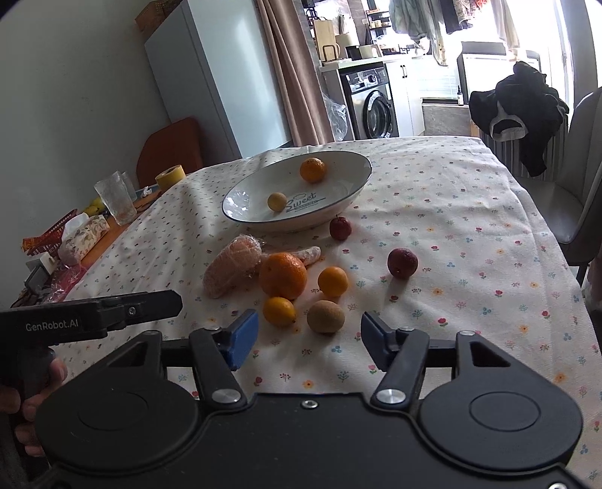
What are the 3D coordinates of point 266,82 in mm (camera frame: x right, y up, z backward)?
(-198, 769, -1130)

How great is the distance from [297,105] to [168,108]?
2.289ft

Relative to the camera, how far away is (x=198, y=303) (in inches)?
10.49

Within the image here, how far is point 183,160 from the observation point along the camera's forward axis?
1154 millimetres

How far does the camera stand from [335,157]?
41.1 centimetres

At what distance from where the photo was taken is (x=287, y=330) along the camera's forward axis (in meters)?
0.217

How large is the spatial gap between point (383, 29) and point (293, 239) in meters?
2.888

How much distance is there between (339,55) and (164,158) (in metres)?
1.348

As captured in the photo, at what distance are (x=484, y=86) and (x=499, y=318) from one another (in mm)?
2752

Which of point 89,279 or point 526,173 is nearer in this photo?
point 89,279

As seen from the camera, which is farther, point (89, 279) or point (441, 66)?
point (441, 66)

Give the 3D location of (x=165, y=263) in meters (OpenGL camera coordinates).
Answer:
(-0.199, -0.021, -0.352)

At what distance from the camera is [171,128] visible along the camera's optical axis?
1.185 meters

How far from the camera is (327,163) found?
42.0 centimetres

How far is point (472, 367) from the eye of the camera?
6.1 centimetres

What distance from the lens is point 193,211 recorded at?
0.449 meters

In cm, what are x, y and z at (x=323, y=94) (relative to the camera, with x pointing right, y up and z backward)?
(7.4, 80.5, -131.5)

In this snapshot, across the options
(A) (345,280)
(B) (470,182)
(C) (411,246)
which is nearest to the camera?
(A) (345,280)

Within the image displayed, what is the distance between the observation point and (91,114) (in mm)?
952

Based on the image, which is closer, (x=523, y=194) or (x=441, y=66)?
(x=523, y=194)

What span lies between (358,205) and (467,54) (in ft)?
8.493

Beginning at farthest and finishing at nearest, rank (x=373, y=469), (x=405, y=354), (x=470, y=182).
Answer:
(x=470, y=182)
(x=405, y=354)
(x=373, y=469)

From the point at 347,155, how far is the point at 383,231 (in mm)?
163
